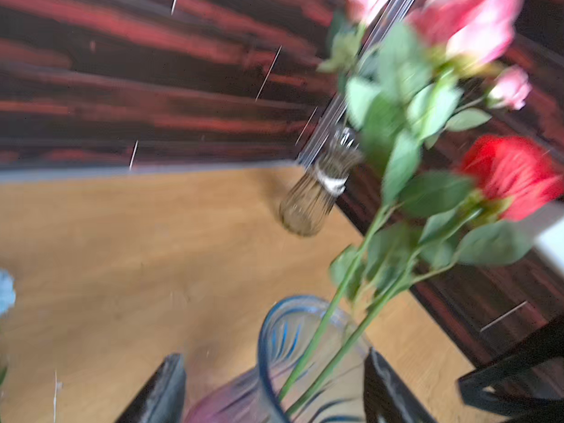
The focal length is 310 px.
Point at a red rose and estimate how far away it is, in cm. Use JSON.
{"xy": [507, 164], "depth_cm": 22.5}
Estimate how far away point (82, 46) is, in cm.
39.2
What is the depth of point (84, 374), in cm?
31.9
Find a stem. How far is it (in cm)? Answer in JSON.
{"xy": [382, 215], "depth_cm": 23.2}
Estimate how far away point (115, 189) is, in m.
0.508
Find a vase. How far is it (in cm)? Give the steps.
Position in the image: (307, 206)
Opposite edges: (306, 171), (341, 192)
Size in the image = sqrt((341 - 306)^2 + (192 - 171)^2) = 41 px
Real size: about 7.8 cm
Depth = focal length * real size / size in the image = 310 * 7.8 / 41 = 59.0 cm
